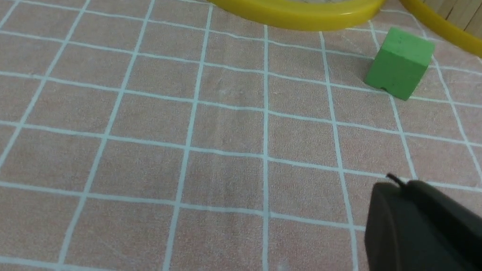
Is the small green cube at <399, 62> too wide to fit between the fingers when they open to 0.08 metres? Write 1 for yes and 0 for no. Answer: 0
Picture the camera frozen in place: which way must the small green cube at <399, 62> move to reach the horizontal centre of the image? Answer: Left.
